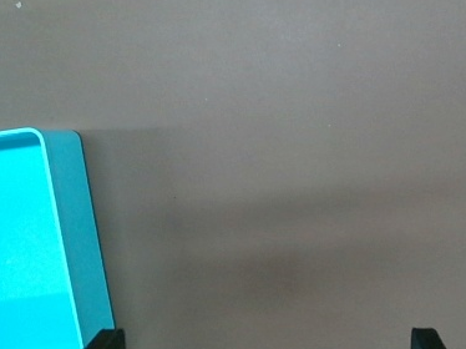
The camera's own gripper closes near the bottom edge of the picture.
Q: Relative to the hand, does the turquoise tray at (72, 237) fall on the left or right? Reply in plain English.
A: To bring the tool in line with the turquoise tray at (72, 237), nudge it left.
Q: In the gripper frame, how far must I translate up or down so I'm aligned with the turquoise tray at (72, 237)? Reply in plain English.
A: The gripper's vertical error to the turquoise tray at (72, 237), expressed in its own frame, is 54 millimetres down.
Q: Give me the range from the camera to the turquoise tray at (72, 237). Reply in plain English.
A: Seen from the camera, the turquoise tray at (72, 237) lies at a depth of 499 millimetres.
